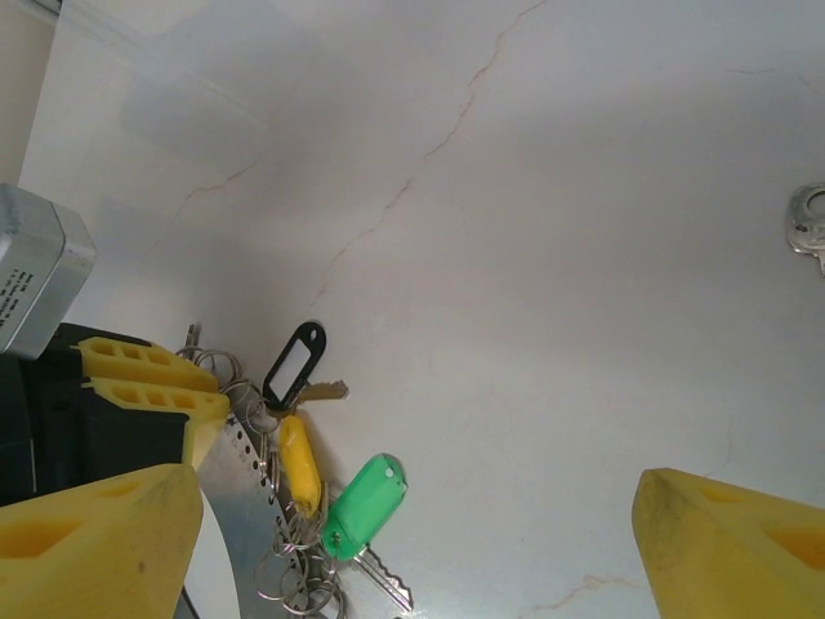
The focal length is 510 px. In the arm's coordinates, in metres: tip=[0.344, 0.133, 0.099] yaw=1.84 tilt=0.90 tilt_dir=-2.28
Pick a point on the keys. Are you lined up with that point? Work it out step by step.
Keys: at (365, 506)
Spot straight below the gripper: (572, 467)
Error right in the image ~ -0.084 m
Error up in the image ~ -0.018 m
Image right, in the arm's axes = (cos(yaw), sin(yaw)) = (cos(1.84), sin(1.84)) = (-0.266, 0.964)
Image up, in the arm's axes = (-sin(yaw), cos(yaw)) = (-0.964, -0.266)
Move = error right * image right + error up * image up = -0.084 * (-0.266, 0.964) + (-0.018) * (-0.964, -0.266) = (0.040, -0.076) m
New position = tip + move = (0.344, 0.133) + (0.040, -0.076) = (0.384, 0.057) m
Distance to move = sqrt(0.040**2 + (-0.076)**2) = 0.086 m
Lined up (within 0.02 m)? 0.086 >= 0.02, so no
